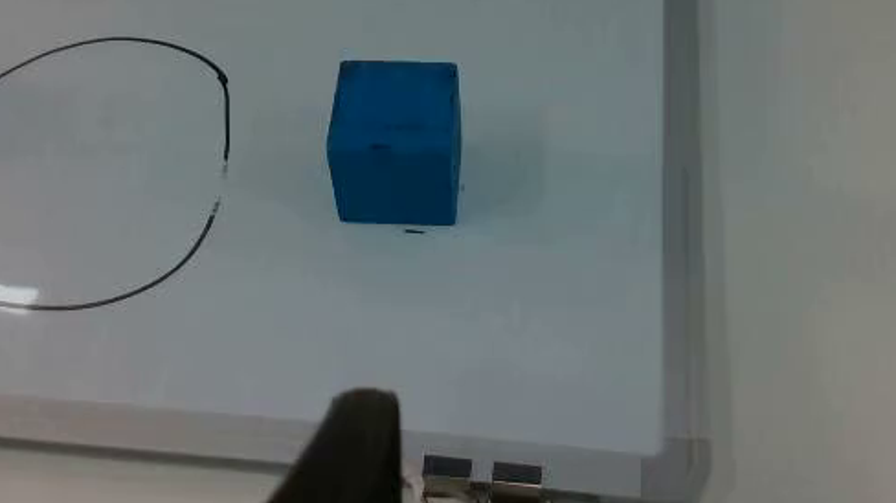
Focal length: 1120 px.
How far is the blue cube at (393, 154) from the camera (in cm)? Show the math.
Real span ≈ 6.6 cm
Endpoints: (391, 222), (396, 62)
Apparent span = √((396 - 391)² + (222 - 62)²) = 160 px
Depth = focal length · real span / apparent span = 1120 · 6.6 / 160 = 46.2 cm
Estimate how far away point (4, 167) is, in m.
0.499
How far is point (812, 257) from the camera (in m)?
0.447
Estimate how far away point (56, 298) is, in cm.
45.2
